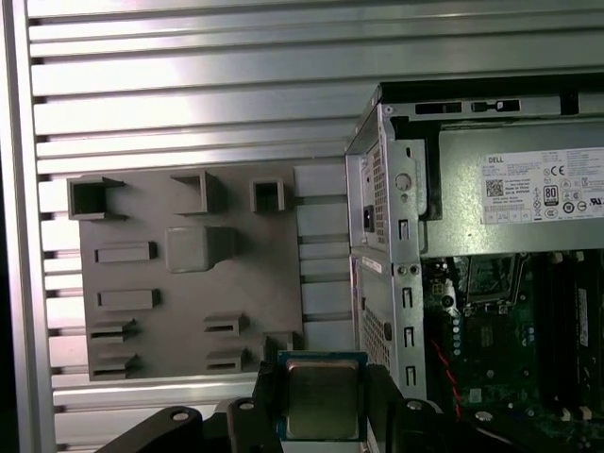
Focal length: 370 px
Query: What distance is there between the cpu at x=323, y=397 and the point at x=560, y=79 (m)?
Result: Approx. 0.216 metres.
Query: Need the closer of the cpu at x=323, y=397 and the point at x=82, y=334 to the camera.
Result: The cpu at x=323, y=397.
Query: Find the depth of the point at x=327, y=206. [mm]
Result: Approx. 380 millimetres.
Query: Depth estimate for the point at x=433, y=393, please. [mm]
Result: Approx. 224 millimetres.
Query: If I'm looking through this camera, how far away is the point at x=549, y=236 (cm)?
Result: Approx. 22.3 centimetres.
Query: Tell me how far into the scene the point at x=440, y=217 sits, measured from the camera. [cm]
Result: Approx. 21.1 centimetres.
